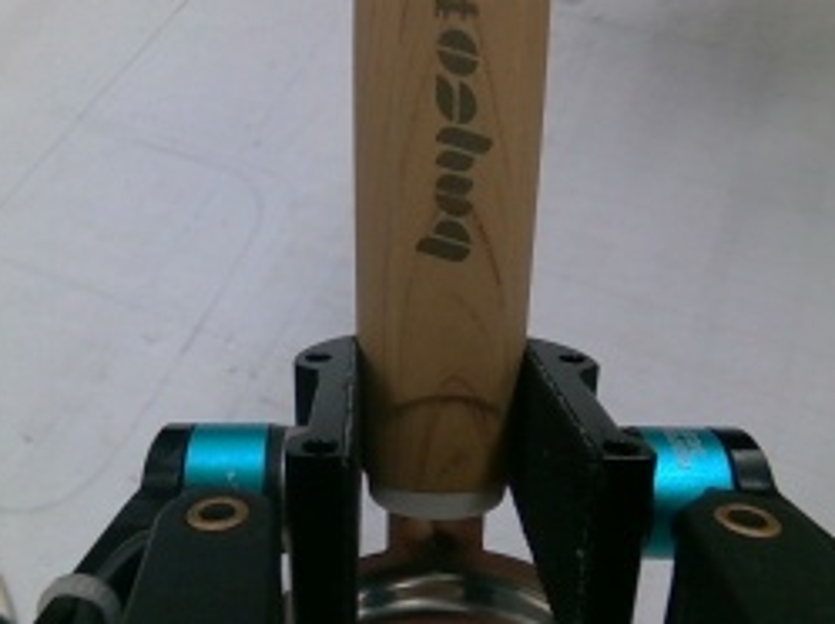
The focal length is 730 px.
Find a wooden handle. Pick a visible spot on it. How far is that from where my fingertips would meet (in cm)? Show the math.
Where the fingertips would meet: at (431, 414), depth ≈ 11.4 cm
Wooden handle: at (451, 18), depth ≈ 7.6 cm
Forward = object depth - fingertip depth = 7.6 - 11.4 = -3.8 cm
Right of the fingertips ≈ -0.1 cm
Down from the fingertips ≈ -4.4 cm
Distance = √(forward² + right² + down²) = √((-3.8)² + (-0.1)² + (-4.4)²) = 5.8 cm
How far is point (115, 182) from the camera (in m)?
0.277
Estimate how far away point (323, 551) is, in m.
0.076
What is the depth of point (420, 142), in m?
0.077
